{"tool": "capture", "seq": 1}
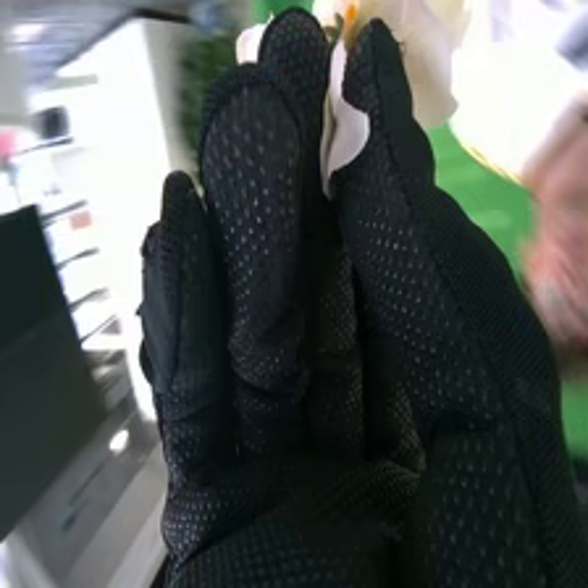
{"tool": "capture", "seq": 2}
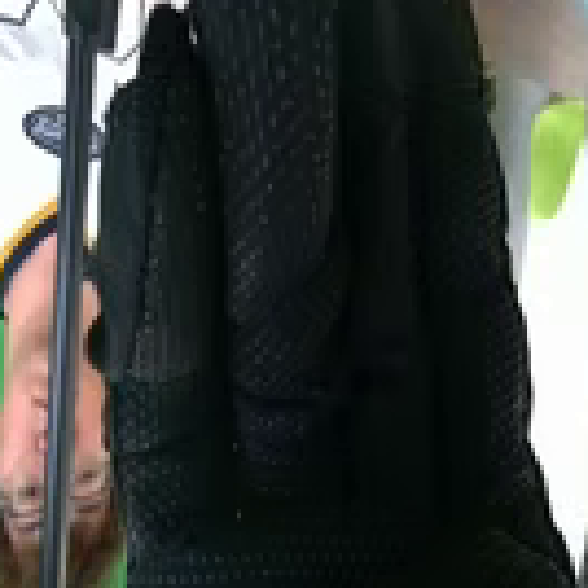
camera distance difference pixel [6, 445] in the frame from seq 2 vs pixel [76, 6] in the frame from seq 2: 0.395 metres.
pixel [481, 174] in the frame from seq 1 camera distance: 1.052 metres.
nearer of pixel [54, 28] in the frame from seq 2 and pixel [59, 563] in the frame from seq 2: Pixel [59, 563] in the frame from seq 2.
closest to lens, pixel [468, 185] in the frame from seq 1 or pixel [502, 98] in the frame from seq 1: Pixel [502, 98] in the frame from seq 1.
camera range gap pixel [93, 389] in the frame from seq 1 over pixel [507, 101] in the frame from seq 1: 0.222 metres.
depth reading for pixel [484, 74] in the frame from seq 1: 0.654 metres.
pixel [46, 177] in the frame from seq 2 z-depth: 0.725 metres.
